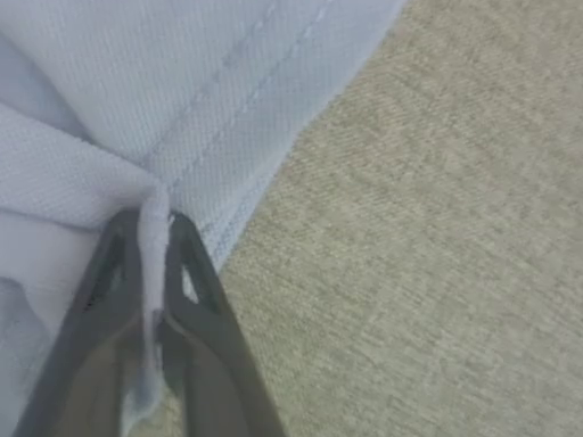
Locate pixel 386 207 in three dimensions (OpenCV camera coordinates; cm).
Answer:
(1.8, -0.2, 11.9)

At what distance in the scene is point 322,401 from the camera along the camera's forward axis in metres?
0.120

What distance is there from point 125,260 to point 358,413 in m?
0.062

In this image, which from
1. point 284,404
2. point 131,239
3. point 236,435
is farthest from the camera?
point 284,404

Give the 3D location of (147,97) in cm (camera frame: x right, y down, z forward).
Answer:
(-2.5, -2.1, 9.7)

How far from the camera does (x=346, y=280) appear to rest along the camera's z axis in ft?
0.387

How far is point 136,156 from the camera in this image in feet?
0.323

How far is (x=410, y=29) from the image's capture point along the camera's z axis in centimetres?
11.8

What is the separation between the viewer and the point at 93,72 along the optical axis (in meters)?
0.093

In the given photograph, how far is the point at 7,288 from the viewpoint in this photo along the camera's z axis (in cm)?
9.3

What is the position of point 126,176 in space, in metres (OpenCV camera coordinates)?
(-0.028, -0.007, 0.096)

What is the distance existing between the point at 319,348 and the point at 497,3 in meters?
0.078

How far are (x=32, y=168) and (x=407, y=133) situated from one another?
0.072 meters

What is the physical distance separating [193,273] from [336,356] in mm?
42

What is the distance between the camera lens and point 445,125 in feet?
0.403

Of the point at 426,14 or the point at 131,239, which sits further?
the point at 426,14

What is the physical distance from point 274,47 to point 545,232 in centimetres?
7.1

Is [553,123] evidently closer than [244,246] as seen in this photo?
No

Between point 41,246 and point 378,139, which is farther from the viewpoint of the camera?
point 378,139

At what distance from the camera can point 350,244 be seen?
0.117m

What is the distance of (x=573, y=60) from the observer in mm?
135

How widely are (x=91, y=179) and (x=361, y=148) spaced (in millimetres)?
52

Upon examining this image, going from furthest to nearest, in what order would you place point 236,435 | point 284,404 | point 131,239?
point 284,404 > point 131,239 > point 236,435
